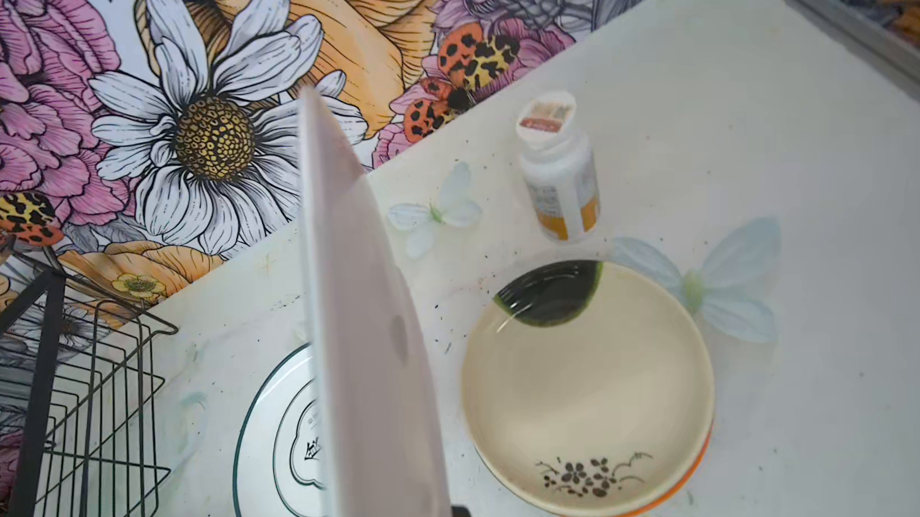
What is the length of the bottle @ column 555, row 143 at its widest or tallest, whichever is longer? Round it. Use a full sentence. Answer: The actual length of the bottle @ column 555, row 143 is close to 0.11 meters.
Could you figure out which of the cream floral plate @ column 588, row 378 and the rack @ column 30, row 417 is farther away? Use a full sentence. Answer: Seen from the camera, of the cream floral plate @ column 588, row 378 and the rack @ column 30, row 417 the further one is the rack.
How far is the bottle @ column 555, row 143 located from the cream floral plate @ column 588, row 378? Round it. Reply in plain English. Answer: Straight-line distance, the bottle @ column 555, row 143 to the cream floral plate @ column 588, row 378: 0.14 meters.
